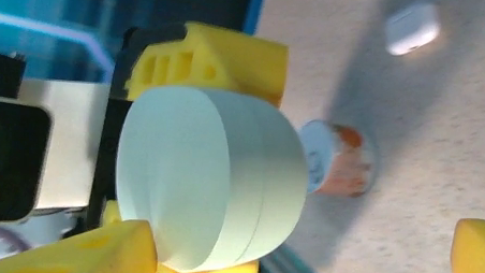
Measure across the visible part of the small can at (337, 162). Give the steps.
True size ≈ 6.8 cm
Edges: (337, 125), (337, 195)
Apparent size = 195 - 125 = 70 px
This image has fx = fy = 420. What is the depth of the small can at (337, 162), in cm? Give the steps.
Distance from the camera = focal length × true size / apparent size = 420 × 6.8 / 70 = 40.8 cm
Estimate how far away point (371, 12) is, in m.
0.483
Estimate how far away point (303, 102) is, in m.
0.564
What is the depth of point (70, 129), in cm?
16.6
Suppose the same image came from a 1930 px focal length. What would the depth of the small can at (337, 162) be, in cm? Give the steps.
Distance from the camera = focal length × true size / apparent size = 1930 × 6.8 / 70 = 187.5 cm
